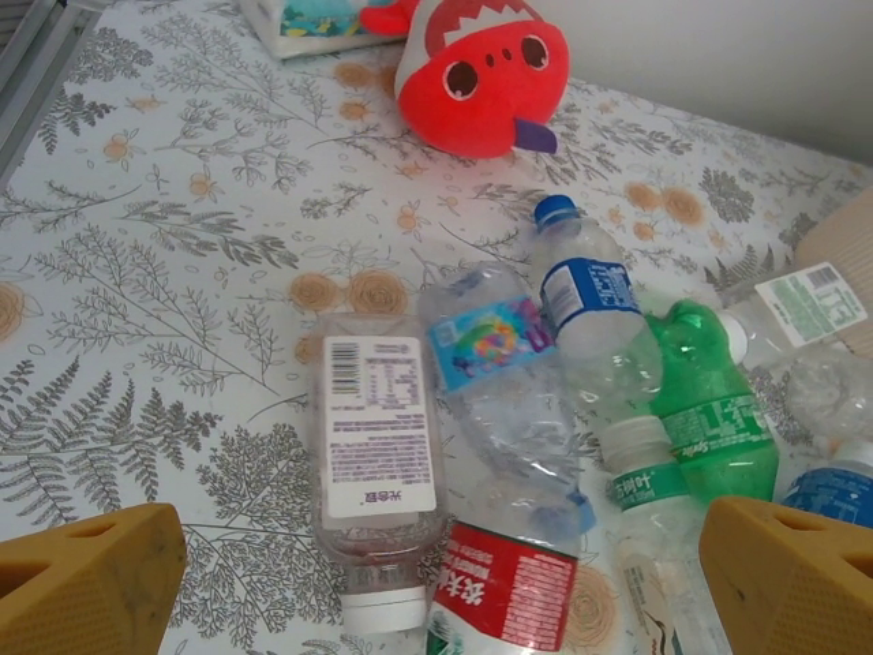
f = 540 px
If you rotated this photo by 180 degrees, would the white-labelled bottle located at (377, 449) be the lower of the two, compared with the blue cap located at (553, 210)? No
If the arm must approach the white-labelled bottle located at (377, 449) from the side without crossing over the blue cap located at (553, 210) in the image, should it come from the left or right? Left
